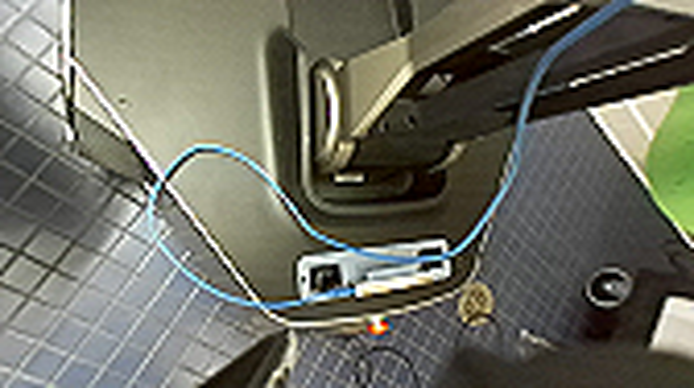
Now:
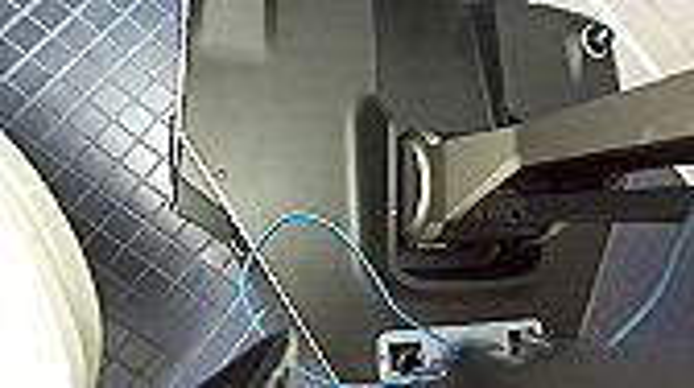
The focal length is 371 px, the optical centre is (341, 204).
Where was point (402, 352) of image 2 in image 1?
[321, 273]
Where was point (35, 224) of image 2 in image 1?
out of view
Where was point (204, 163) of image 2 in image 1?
[101, 92]
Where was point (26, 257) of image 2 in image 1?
out of view
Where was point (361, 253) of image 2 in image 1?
[274, 183]
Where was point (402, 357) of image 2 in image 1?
[320, 277]
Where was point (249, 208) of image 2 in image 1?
[156, 137]
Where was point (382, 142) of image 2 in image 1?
[291, 71]
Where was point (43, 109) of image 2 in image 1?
out of view
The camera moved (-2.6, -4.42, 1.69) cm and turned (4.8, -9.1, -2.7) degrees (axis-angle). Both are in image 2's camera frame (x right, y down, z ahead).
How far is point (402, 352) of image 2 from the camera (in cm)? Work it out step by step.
Same point in image 1: (321, 273)
Lens distortion: small
Without the rotation = (321, 273) rotated by (-4.8, 9.1, 2.7) degrees = (376, 306)
Shift in y = 306 - 352 = -46 px
Pixels from centre = 306 - 204 = 102 px
Depth = (focal length * move down - pixels from centre * move ahead) / shift = (371 * (-4.42) - 102 * 1.69) / (-46) = (-1639.82 - 172.38) / (-46) = -1812.2 / (-46) = 39.4 cm
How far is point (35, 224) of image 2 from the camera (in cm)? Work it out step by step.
Same point in image 1: out of view, so can't triangulate
Depth by eye ≈ 24.4 cm
